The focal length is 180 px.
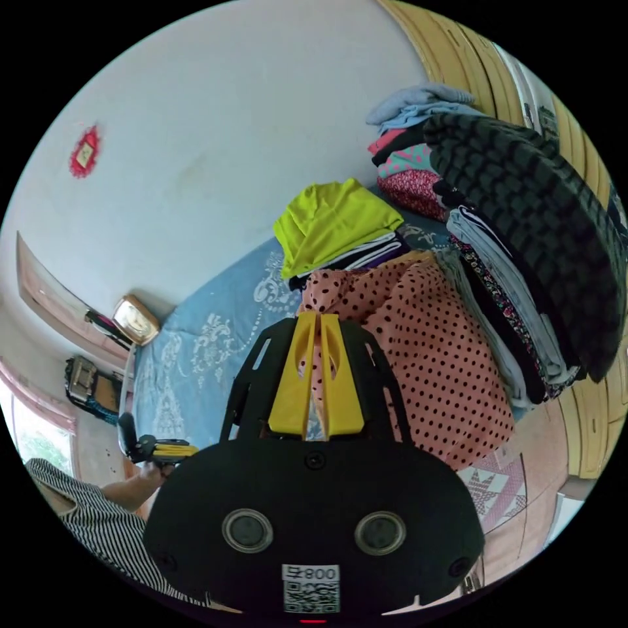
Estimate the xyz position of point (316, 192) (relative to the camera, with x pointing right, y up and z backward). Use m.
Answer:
(0.002, 0.494, -0.623)

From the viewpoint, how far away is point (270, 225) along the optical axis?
3.139 ft

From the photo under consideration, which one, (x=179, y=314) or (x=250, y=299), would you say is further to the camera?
(x=179, y=314)

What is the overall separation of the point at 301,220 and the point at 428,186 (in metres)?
0.488

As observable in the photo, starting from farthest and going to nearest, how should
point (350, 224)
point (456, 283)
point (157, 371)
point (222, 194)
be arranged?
point (157, 371)
point (222, 194)
point (350, 224)
point (456, 283)

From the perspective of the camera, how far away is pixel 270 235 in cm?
101.1

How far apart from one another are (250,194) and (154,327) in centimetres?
124.2

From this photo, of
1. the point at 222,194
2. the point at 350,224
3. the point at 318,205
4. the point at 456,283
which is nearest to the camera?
the point at 456,283

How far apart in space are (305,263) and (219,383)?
57.7 cm

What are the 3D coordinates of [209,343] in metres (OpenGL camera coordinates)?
(-0.527, -0.120, -0.811)

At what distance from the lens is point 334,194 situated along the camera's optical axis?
2.017ft

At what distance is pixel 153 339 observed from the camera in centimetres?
118.4

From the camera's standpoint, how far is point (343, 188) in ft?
1.991

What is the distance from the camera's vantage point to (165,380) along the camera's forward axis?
2.836 ft

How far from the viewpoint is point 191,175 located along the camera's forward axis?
0.600 m

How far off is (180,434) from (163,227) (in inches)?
42.95

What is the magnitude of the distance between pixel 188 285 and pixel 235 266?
1.435 ft

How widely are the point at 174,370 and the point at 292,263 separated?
949mm

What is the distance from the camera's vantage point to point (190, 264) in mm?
996

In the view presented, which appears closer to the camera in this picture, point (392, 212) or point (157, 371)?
point (392, 212)

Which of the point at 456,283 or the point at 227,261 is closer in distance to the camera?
the point at 456,283

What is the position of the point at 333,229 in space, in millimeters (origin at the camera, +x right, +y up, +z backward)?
(50, 266, -508)

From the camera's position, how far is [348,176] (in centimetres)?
81.2
